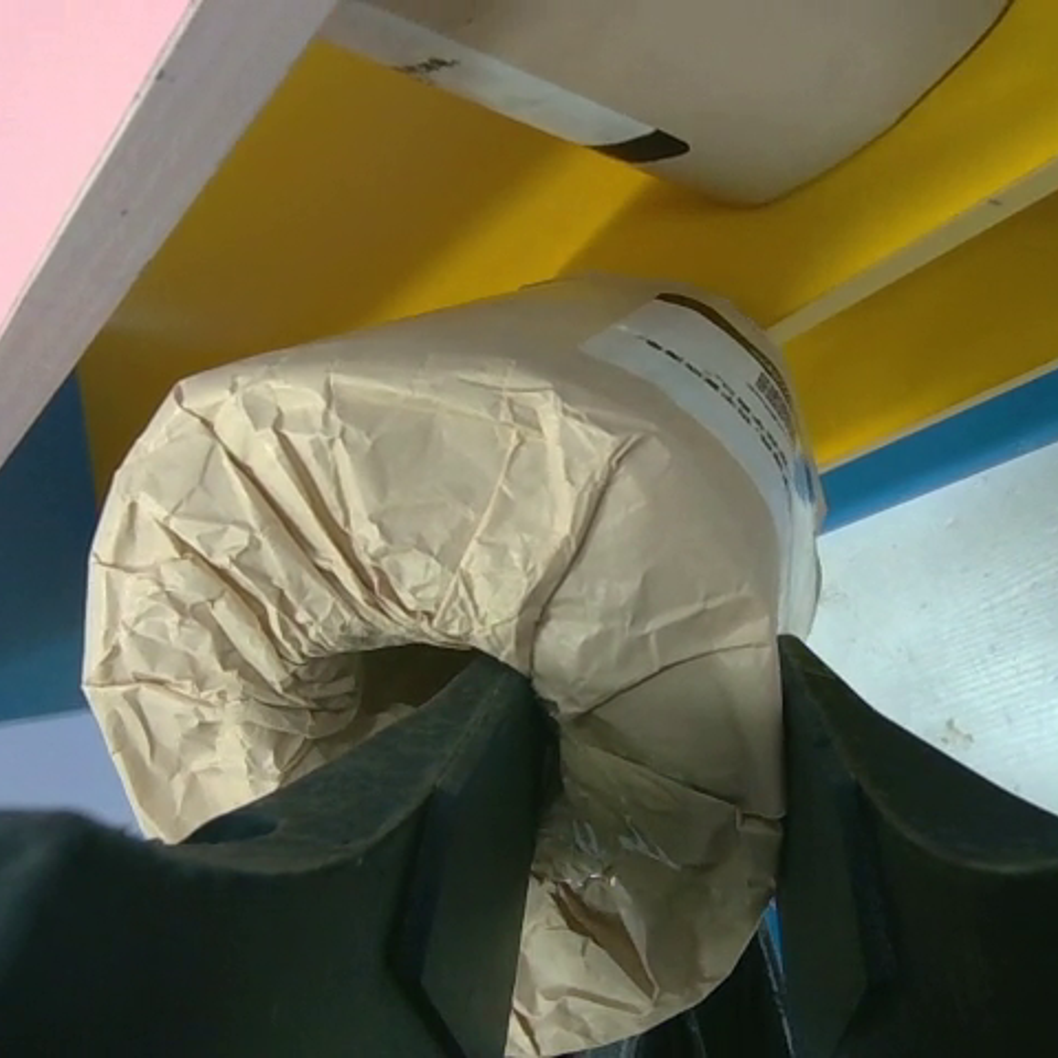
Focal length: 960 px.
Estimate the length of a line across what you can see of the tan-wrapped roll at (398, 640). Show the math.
True size ≈ 9.1 cm
Endpoints: (88, 594), (779, 698)
Apparent size = √((779 − 88)² + (698 − 594)²) = 699 px
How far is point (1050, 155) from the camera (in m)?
0.17
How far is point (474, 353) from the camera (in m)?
0.12
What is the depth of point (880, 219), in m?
0.19
